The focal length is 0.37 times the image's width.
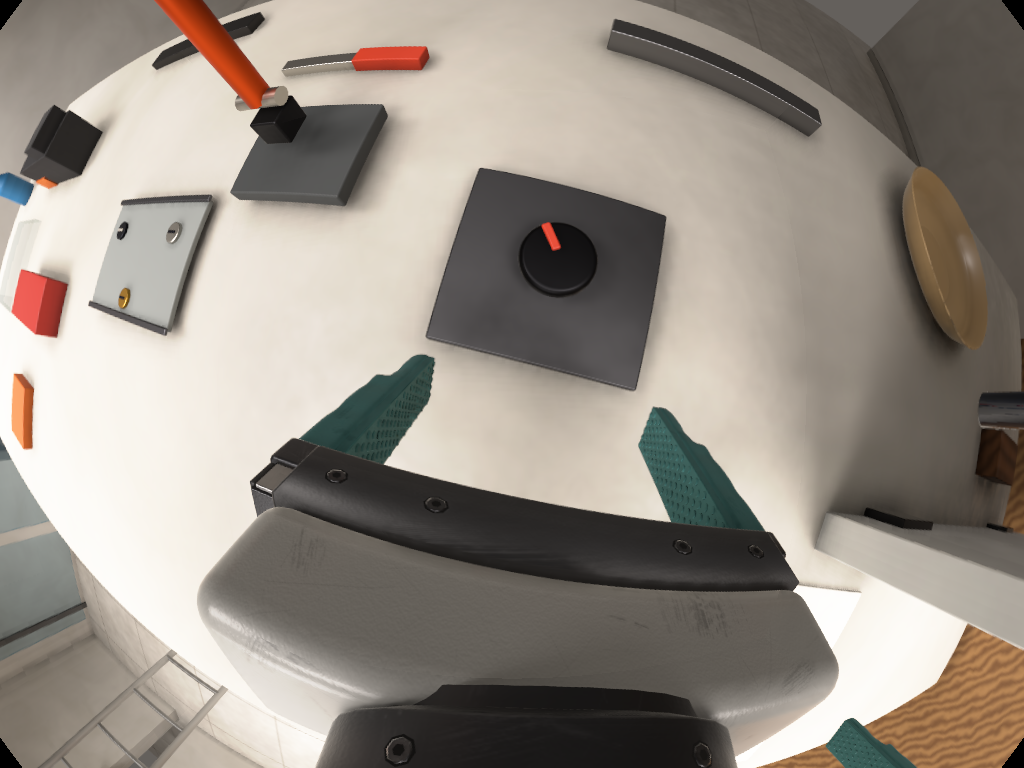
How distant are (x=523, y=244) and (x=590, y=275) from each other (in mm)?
47

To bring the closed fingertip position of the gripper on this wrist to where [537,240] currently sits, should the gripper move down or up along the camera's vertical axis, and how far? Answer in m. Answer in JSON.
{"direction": "up", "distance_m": 0.102}

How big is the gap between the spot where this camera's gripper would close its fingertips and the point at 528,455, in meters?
0.09

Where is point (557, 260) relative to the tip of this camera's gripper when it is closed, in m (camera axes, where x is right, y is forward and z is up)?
(0.014, 0.043, 0.088)

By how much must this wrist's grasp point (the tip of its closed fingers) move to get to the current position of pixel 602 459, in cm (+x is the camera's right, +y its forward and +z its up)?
(5.2, 8.1, -4.5)

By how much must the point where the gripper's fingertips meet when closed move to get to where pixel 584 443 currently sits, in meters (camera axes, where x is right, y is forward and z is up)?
(0.038, 0.081, -0.033)

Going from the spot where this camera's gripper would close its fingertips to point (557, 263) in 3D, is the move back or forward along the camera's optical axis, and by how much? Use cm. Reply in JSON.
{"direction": "forward", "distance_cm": 4.3}

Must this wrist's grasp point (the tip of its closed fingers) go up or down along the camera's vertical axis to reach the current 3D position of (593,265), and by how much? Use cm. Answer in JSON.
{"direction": "up", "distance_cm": 8.6}

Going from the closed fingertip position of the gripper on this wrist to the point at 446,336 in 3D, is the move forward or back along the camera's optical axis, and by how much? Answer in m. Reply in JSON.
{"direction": "forward", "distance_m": 0.065}

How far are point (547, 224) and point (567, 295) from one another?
0.05 metres

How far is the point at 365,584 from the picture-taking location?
45 mm

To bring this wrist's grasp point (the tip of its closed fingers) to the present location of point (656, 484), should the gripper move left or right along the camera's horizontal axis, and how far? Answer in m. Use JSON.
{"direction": "right", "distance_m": 0.049}

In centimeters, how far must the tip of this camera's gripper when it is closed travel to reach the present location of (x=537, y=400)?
8.2

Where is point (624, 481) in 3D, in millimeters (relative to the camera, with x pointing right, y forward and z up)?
(84, 265, -73)

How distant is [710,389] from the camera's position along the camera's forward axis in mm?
267

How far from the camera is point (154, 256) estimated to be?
0.843 feet

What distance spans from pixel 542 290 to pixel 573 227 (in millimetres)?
49

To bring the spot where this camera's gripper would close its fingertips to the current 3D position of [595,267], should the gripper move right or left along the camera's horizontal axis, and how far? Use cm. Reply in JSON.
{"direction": "right", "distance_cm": 3.9}

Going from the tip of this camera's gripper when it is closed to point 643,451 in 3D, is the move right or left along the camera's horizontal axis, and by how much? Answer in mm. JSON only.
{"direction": "right", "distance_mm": 51}

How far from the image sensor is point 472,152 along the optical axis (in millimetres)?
274
